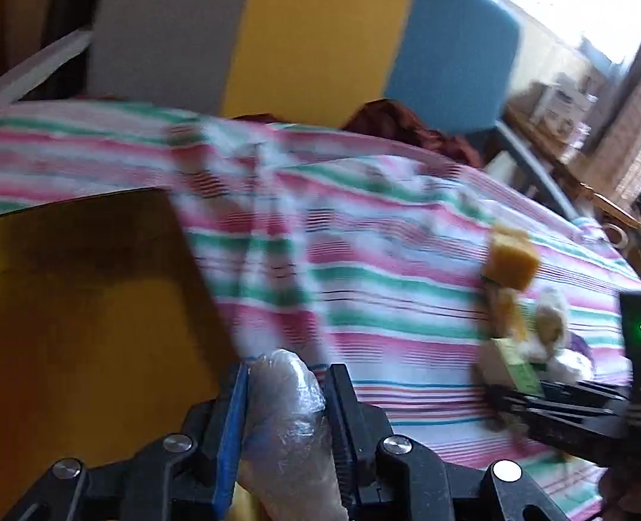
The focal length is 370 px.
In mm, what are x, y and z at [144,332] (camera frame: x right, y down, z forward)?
(-113, 46, 215)

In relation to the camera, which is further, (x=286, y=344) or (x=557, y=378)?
(x=557, y=378)

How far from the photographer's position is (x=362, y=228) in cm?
34.9

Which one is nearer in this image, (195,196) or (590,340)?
(195,196)

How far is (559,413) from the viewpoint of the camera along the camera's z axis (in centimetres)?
18.7

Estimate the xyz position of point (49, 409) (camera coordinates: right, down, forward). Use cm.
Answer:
(-15.6, 8.7, 15.9)

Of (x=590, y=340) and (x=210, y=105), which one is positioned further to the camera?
(x=210, y=105)

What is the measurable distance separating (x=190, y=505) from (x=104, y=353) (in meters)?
0.17

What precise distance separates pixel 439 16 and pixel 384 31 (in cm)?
16.7

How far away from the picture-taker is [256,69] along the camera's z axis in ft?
2.59

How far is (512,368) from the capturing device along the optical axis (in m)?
0.26

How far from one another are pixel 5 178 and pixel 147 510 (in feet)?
1.23

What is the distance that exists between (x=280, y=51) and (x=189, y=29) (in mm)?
228

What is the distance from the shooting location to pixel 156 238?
256mm

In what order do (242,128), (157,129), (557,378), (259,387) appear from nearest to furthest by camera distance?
(259,387)
(557,378)
(157,129)
(242,128)

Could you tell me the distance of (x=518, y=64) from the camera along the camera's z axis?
3.639ft

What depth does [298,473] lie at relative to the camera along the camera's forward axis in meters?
0.09

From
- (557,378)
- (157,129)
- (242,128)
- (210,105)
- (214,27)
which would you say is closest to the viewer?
(557,378)

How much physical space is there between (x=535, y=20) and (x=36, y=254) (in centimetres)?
154.5

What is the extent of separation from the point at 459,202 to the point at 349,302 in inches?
9.51

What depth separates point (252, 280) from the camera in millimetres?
263

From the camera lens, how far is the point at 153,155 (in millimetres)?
343

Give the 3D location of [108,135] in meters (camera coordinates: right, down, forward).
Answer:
(-0.230, -0.141, 0.342)
